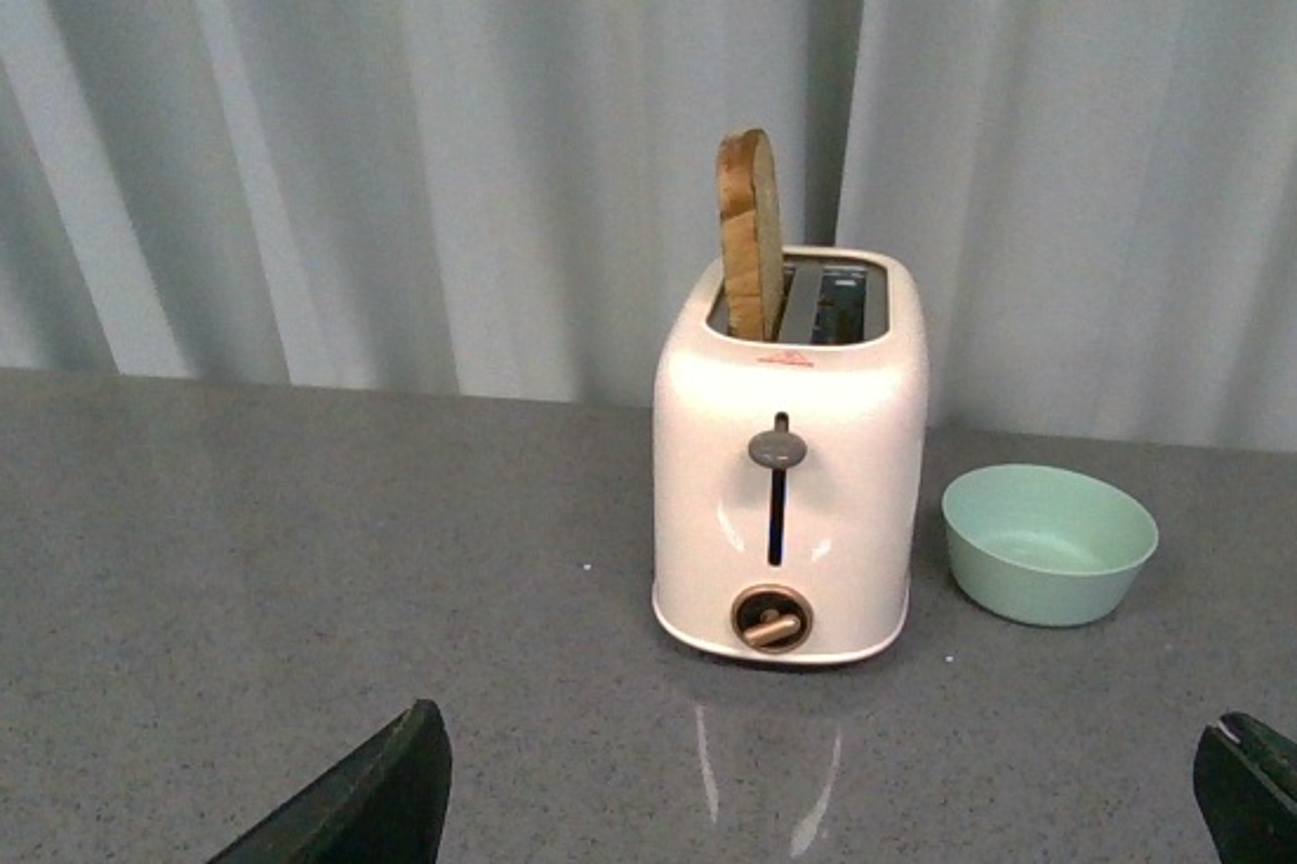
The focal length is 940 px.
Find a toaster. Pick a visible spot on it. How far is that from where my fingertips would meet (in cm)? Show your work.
Where the fingertips would meet: at (813, 741), depth ≈ 10.2 cm
Toaster: at (787, 436), depth ≈ 39.1 cm
Forward = object depth − fingertip depth = 39.1 − 10.2 = 28.9 cm
Right of the fingertips ≈ 1.4 cm
Down from the fingertips ≈ -6.6 cm
Straight-line distance = √(forward² + right² + down²) = √(28.9² + 1.4² + (-6.6)²) = 29.7 cm
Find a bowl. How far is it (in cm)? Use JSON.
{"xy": [1048, 542], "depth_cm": 58.9}
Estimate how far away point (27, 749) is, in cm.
42.8
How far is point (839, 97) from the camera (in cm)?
62.4
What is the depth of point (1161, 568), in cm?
57.5
